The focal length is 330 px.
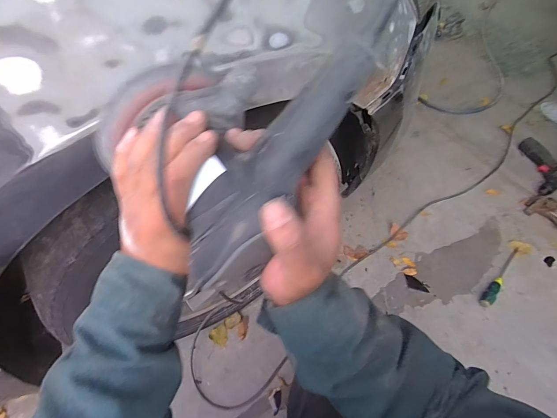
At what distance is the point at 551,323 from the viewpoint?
930 mm

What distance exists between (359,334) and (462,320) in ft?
2.521

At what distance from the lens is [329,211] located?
26.8cm

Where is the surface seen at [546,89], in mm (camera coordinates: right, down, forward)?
(1166, -523, 1472)

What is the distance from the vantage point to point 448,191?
1161 mm

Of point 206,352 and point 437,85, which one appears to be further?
point 437,85

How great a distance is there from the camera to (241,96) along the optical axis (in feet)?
0.966

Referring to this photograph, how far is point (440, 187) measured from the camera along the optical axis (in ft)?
3.695

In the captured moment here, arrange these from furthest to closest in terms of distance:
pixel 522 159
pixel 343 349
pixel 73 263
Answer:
pixel 522 159 > pixel 73 263 > pixel 343 349

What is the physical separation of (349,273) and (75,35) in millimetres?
903

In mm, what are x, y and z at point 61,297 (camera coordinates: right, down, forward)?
(-312, 125, 470)

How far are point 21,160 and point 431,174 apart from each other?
1.172 m

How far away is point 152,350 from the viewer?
28.3 centimetres

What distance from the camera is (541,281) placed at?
0.998 metres

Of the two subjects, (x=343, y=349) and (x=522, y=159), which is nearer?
(x=343, y=349)

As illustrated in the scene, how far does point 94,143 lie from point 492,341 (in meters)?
1.009

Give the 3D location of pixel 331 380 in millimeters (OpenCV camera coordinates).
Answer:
(45, 149, 299)

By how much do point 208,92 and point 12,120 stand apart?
157mm

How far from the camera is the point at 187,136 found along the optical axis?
264 mm

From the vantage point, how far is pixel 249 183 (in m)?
0.247

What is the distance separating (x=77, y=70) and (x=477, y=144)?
1290 mm

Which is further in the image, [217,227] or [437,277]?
[437,277]

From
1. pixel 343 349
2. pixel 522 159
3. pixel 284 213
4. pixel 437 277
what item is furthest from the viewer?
pixel 522 159
